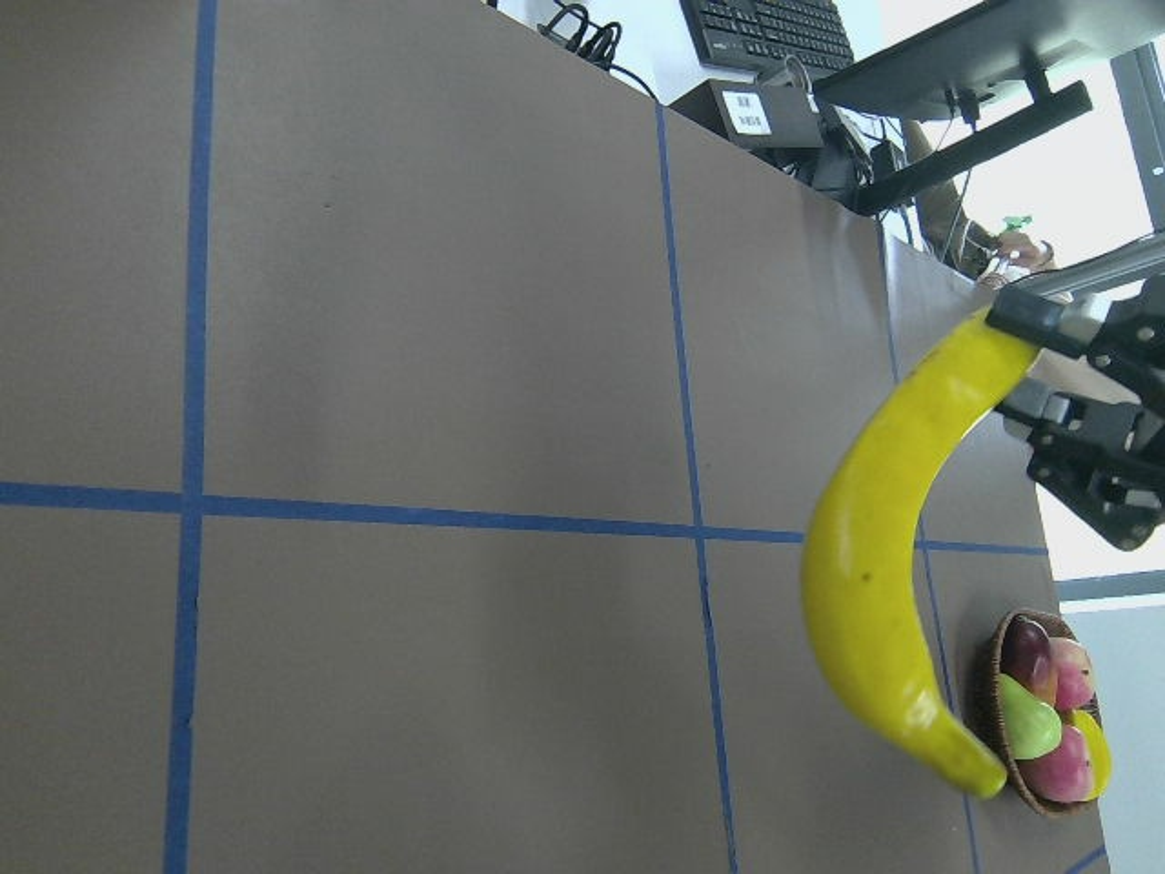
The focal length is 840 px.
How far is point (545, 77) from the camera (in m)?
0.67
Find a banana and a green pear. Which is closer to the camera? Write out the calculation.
Banana: at (860, 605), depth ≈ 33.5 cm
Green pear: at (1033, 727), depth ≈ 90.2 cm
Compare the depths: 33.5 < 90.2
Closer: banana
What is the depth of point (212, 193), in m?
0.46
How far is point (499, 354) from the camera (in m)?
0.58
